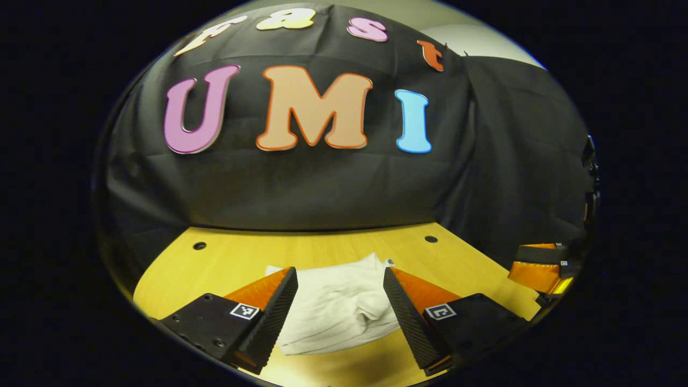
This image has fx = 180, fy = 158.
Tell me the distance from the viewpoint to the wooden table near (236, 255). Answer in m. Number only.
0.407
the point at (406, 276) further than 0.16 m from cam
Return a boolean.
false
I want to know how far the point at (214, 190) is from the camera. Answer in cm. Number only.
45.0
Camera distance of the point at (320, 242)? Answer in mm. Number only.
541
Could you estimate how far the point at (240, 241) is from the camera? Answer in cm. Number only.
47.9
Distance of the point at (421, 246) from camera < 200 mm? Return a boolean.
false
